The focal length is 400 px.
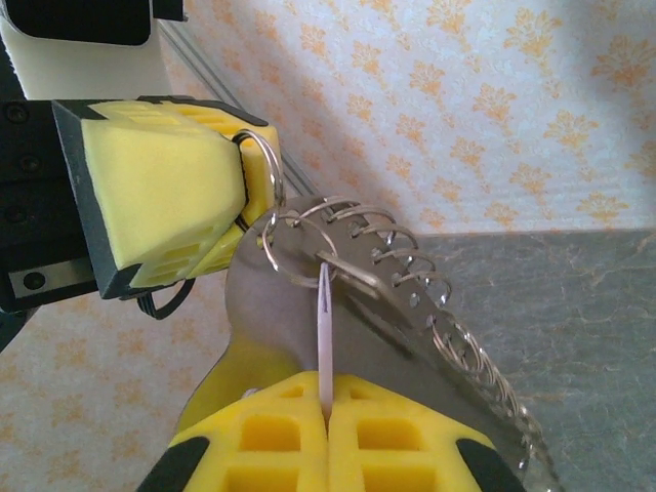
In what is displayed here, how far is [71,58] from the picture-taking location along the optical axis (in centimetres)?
13.8

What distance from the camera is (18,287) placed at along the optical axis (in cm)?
13.1

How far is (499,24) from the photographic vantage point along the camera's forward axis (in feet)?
1.410

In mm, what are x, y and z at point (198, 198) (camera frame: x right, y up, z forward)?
(-30, 10, 90)

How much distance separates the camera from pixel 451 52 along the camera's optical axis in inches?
19.19

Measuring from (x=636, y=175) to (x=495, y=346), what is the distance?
0.262 m

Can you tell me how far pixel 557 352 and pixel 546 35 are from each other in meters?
0.345

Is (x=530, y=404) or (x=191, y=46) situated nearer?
(x=530, y=404)

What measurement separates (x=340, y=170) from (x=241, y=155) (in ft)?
2.399

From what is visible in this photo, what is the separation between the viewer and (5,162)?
0.392 feet

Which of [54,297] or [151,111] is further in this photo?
[54,297]

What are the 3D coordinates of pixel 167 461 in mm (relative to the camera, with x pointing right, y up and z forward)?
(-24, -32, 58)

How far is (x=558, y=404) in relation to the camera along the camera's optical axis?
416mm

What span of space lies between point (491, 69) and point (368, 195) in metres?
0.386

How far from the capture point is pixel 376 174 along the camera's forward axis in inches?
29.83

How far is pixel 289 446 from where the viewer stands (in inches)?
2.80

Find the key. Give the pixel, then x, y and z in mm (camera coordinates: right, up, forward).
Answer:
(323,319), at (-2, -15, 76)

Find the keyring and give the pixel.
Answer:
[263, 165]

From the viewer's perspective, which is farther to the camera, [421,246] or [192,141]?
[421,246]
